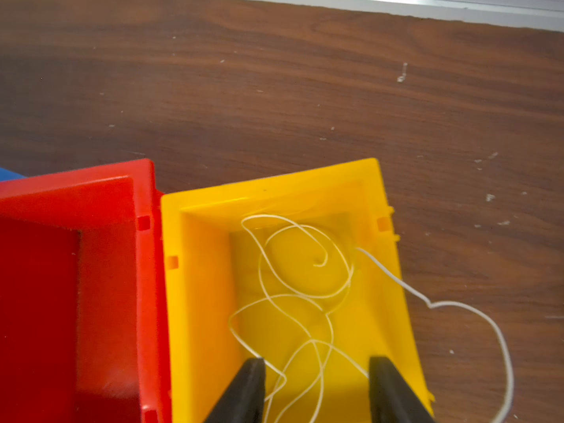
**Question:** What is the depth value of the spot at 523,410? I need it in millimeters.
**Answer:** It's about 176 mm away.

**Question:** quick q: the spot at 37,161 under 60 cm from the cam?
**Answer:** yes

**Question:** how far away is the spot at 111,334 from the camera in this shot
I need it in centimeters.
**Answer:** Estimated at 21.4 cm.

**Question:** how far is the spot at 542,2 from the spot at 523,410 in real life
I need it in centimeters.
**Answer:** ~33.4 cm

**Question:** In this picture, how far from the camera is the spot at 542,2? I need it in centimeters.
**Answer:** Close to 23.3 cm.

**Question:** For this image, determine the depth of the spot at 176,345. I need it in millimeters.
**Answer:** Depth: 135 mm.

